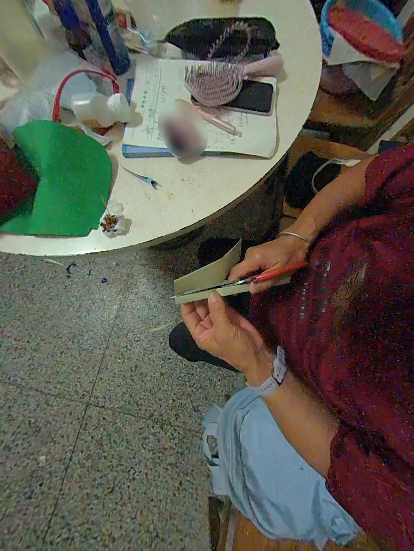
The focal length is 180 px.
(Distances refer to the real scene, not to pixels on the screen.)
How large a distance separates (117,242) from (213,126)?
0.941ft

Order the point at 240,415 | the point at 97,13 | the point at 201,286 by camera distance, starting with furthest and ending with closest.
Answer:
the point at 240,415 > the point at 97,13 > the point at 201,286

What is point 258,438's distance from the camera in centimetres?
45.6

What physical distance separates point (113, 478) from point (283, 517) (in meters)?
0.817

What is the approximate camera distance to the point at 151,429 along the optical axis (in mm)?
845

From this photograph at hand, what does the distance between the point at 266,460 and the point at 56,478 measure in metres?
1.001

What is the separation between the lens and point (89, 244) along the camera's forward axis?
1.021ft

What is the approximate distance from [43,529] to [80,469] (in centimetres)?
23.3

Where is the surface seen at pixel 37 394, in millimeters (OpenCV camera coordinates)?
(-843, 590, 875)

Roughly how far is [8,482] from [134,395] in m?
0.596

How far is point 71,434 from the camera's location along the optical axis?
83.3cm

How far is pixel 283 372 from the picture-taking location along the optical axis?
0.249 metres

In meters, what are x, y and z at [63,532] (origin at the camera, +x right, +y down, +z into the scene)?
(-0.603, 1.082, 0.742)

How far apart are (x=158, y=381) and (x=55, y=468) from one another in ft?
1.843

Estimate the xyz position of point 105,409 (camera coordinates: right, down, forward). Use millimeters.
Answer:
(-497, 657, 862)

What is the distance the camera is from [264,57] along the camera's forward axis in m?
0.360

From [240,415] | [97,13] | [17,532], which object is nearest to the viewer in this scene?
[97,13]

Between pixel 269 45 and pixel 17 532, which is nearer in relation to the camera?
pixel 269 45

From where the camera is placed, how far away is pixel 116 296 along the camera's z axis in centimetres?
100.0

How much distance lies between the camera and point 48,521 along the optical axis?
748 mm

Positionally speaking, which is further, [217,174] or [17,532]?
[17,532]

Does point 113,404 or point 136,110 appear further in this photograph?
point 113,404

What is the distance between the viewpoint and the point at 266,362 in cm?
24.9
